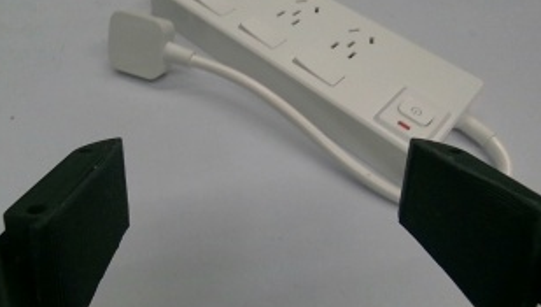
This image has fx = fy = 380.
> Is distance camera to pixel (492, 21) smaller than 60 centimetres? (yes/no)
yes
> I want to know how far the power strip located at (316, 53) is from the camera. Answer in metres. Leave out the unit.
0.233
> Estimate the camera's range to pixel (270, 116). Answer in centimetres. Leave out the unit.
22.9
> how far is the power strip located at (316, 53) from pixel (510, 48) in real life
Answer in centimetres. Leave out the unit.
17.4
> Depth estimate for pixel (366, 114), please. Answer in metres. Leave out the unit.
0.205
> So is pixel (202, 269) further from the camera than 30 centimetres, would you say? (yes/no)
no
